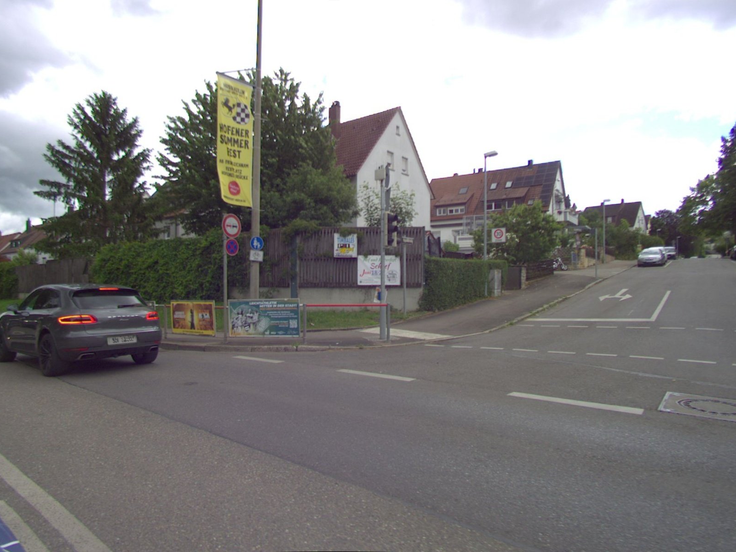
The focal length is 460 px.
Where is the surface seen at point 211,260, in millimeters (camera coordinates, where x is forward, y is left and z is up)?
(18274, 6388, 630)

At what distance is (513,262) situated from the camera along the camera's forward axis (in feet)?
82.9

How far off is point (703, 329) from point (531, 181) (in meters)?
43.9

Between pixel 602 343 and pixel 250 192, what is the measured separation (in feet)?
33.1

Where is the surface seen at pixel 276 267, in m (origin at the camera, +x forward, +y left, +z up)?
(16.33, 3.32, 0.30)

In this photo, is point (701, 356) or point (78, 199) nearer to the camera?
point (701, 356)

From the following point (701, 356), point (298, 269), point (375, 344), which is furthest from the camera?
point (298, 269)

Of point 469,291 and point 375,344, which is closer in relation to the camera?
point 375,344

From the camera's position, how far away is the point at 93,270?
24715mm

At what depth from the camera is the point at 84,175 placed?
28057 millimetres

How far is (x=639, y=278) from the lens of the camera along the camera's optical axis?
26390 mm

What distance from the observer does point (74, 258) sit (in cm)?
2786

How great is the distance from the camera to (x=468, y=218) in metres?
53.0

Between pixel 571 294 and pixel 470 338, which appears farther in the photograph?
pixel 571 294

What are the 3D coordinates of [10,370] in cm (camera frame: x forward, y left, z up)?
(793, 650, -168)

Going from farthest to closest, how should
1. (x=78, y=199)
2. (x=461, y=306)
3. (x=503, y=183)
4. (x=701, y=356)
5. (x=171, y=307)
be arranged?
(x=503, y=183) → (x=78, y=199) → (x=461, y=306) → (x=701, y=356) → (x=171, y=307)

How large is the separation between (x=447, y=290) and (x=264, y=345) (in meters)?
8.11

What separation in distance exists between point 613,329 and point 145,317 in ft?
34.3

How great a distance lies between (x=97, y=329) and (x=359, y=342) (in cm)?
595

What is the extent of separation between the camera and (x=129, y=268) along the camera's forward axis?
21398mm

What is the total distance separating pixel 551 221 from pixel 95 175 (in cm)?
2934

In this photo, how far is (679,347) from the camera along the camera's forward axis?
8871 mm

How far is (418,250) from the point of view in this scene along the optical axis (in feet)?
52.5
